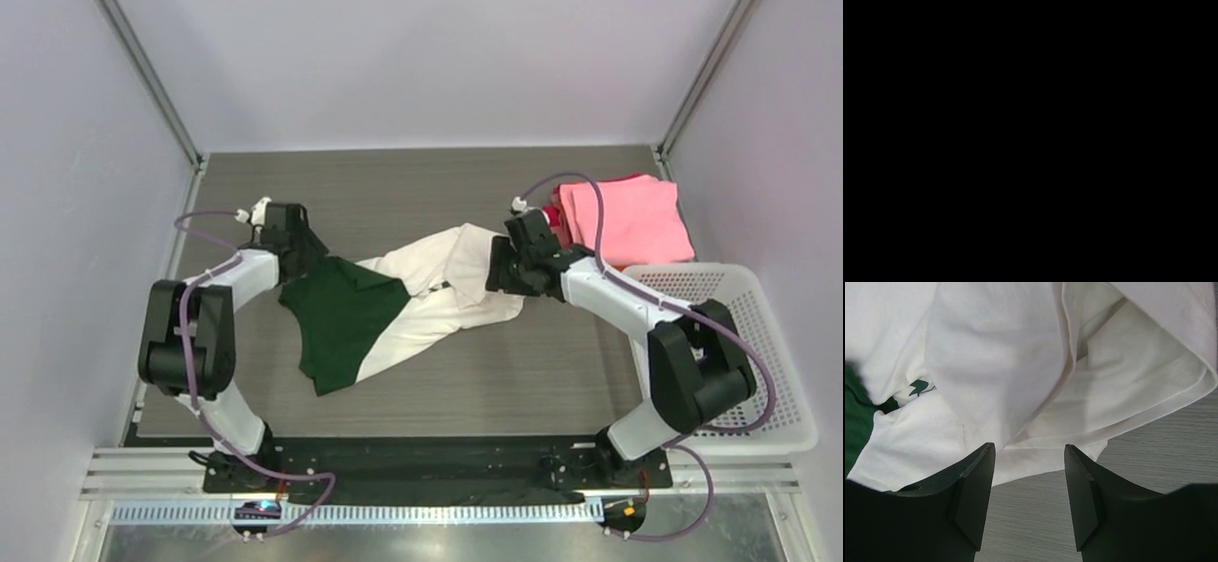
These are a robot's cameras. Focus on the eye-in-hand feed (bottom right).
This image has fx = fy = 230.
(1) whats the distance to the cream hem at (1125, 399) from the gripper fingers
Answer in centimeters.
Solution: 9.5 cm.
